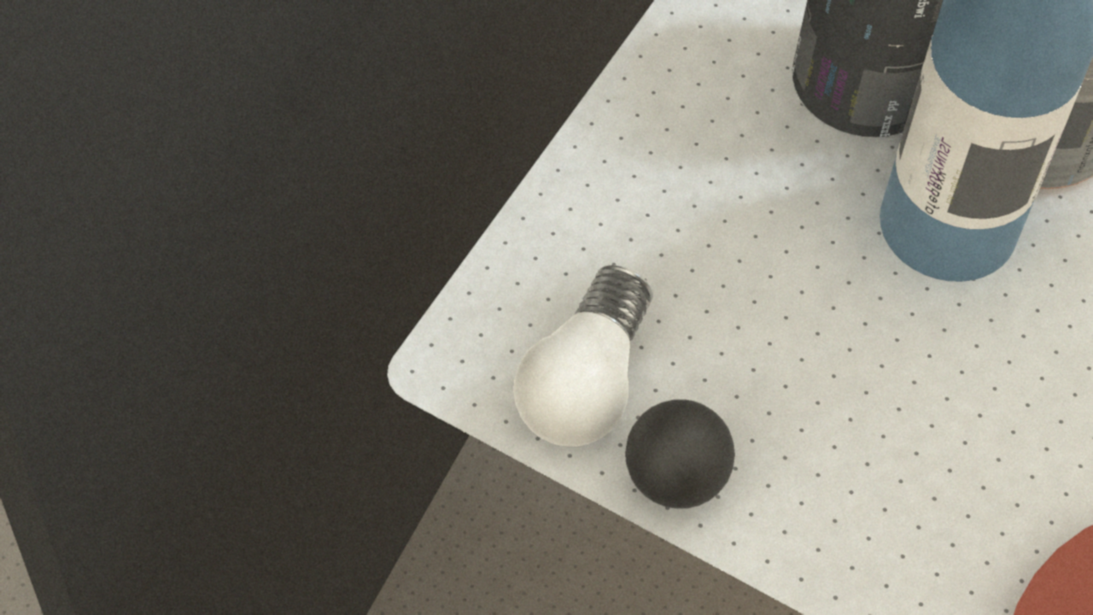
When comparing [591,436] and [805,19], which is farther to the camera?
[805,19]

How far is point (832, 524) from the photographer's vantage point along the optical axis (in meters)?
0.866

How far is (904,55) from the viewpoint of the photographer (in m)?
0.915

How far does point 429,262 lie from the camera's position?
128.1 centimetres

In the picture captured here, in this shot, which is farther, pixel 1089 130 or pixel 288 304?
pixel 288 304

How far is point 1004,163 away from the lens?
85.8 centimetres

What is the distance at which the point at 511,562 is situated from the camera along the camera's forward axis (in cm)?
152.1

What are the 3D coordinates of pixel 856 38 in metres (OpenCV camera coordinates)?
(0.129, -0.112, 0.912)

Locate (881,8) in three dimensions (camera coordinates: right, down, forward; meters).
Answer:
(0.136, -0.121, 0.891)

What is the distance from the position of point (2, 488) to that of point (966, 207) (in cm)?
40.3

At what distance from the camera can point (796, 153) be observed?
3.157 feet

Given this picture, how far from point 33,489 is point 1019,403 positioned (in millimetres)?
399

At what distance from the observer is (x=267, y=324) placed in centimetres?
104.8

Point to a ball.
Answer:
(680, 453)

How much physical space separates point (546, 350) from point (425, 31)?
0.293 m

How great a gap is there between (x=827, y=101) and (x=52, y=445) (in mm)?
360

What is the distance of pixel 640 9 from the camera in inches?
60.53
